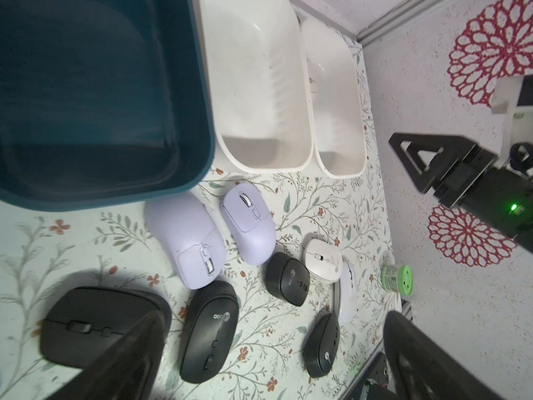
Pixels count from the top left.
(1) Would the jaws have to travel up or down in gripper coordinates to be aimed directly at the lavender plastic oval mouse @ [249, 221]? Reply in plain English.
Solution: To aim directly at the lavender plastic oval mouse @ [249, 221], the end effector must shift, in its own frame, down.
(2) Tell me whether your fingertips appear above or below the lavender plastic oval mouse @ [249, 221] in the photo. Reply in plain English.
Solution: In the photo, the fingertips are below the lavender plastic oval mouse @ [249, 221].
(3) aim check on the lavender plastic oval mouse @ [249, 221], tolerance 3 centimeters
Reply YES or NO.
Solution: NO
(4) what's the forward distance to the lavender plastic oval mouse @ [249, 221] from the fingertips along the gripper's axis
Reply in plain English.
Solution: The lavender plastic oval mouse @ [249, 221] lies ahead of the gripper tips, along the gripper axis, by 185 millimeters.
